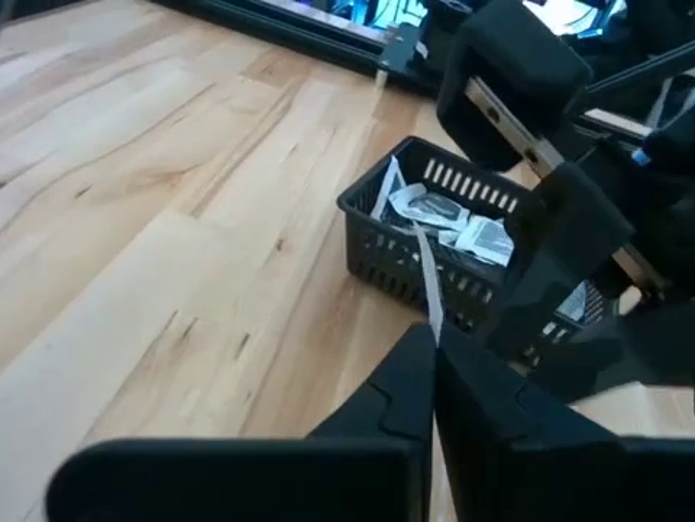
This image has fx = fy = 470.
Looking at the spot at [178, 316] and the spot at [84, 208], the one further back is the spot at [84, 208].
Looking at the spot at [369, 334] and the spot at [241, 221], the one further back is the spot at [241, 221].
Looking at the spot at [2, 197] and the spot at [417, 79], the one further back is the spot at [417, 79].
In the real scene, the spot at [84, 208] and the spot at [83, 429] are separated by 14.4 cm, point to point.
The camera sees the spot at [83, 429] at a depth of 19.4 cm.
